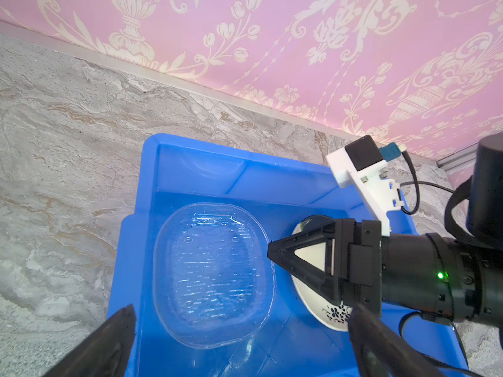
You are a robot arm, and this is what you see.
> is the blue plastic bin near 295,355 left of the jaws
No
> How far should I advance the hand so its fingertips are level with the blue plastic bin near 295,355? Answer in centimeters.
Around 9 cm
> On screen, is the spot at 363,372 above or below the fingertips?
Below
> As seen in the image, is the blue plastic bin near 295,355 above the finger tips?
No
